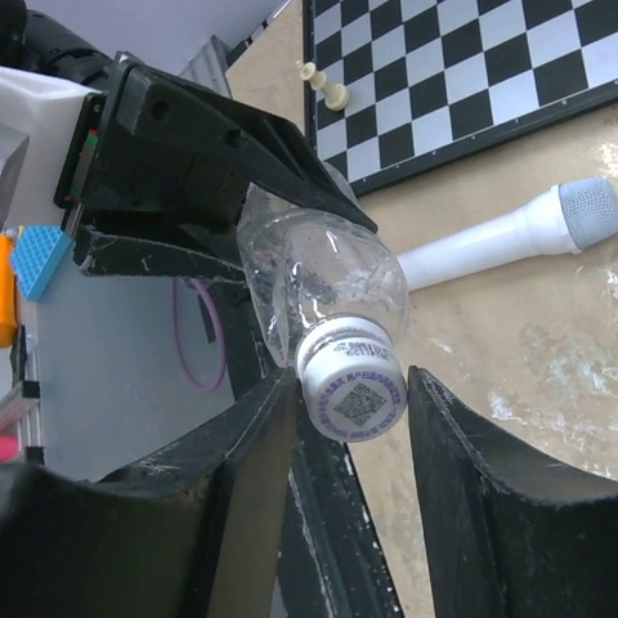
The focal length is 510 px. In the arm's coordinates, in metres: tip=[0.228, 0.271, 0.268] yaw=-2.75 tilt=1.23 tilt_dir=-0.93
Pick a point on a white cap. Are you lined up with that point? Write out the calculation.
White cap: pixel (353, 386)
Spot straight below the gripper: (349, 377)
Offset right in the picture ~ 0.006 m
Offset up in the picture ~ -0.005 m
Picture right, in the arm's axes = (cos(yaw), sin(yaw)) = (cos(-2.75), sin(-2.75)) = (-0.924, -0.382)
Picture up, in the arm's axes = (-sin(yaw), cos(yaw)) = (0.382, -0.924)
Move = offset right * picture right + offset up * picture up = 0.006 * (-0.924, -0.382) + (-0.005) * (0.382, -0.924) = (-0.007, 0.002) m
Goal = tip + move = (0.228, 0.271) + (-0.007, 0.002) = (0.221, 0.273) m
Length of the move = sqrt((-0.007)**2 + 0.002**2) = 0.007 m
Lined up (within 0.02 m)? 0.007 < 0.02, so yes
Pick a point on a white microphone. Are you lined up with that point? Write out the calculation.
White microphone: pixel (511, 238)
Spot straight below the gripper: (349, 377)
Offset right in the picture ~ -0.011 m, after correcting for the viewing angle (in raw pixels, the point is right of the landing spot)
Offset up in the picture ~ 0.126 m
Picture right, in the arm's axes = (cos(yaw), sin(yaw)) = (cos(-2.75), sin(-2.75)) = (-0.924, -0.382)
Picture up, in the arm's axes = (-sin(yaw), cos(yaw)) = (0.382, -0.924)
Move = offset right * picture right + offset up * picture up = -0.011 * (-0.924, -0.382) + 0.126 * (0.382, -0.924) = (0.058, -0.112) m
Goal = tip + move = (0.228, 0.271) + (0.058, -0.112) = (0.286, 0.159) m
Length of the move = sqrt(0.058**2 + (-0.112)**2) = 0.126 m
Lined up (within 0.02 m)? 0.126 >= 0.02, so no
